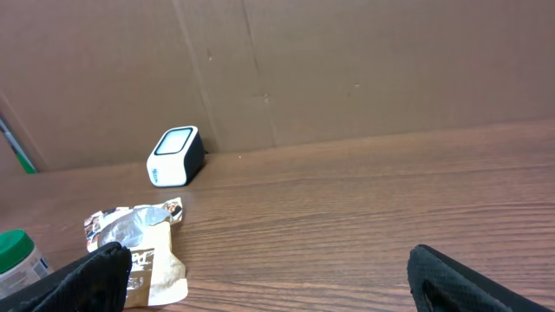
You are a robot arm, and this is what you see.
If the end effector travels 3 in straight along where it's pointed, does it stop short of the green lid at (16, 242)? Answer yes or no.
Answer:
Yes.
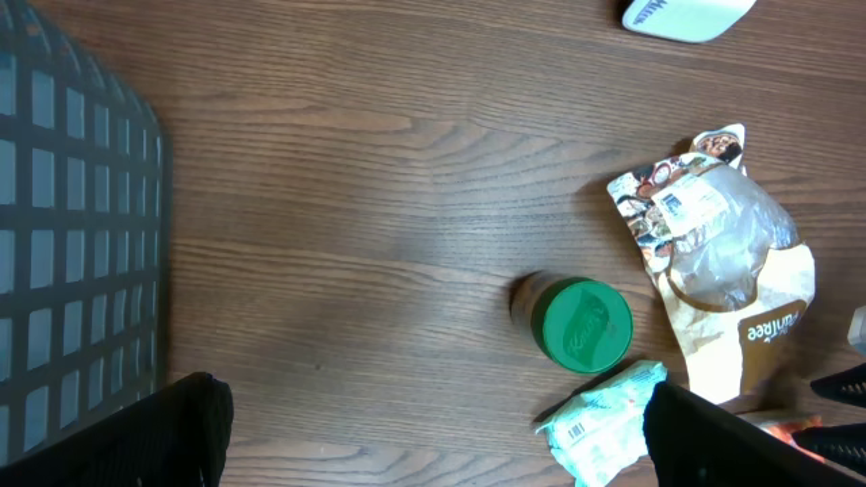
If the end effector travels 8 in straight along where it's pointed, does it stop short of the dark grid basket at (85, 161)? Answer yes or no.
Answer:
No.
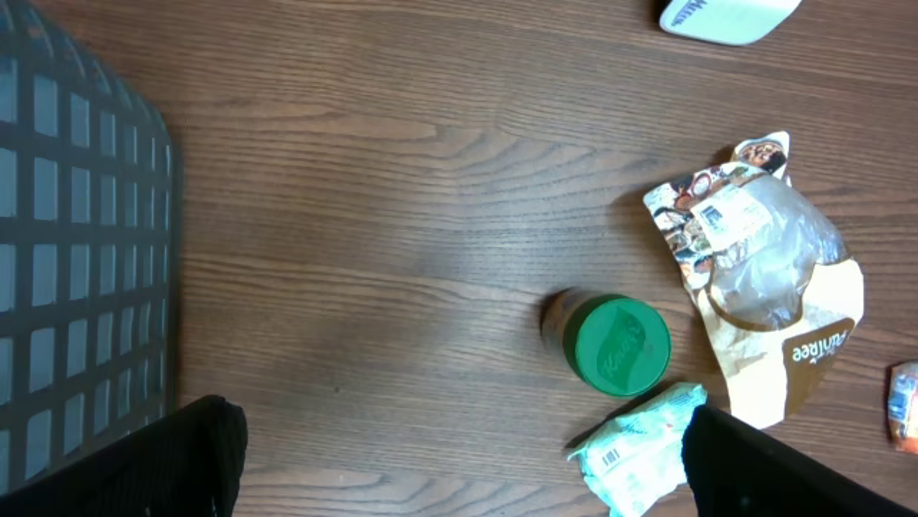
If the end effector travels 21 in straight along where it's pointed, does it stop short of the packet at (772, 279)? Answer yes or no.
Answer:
No.
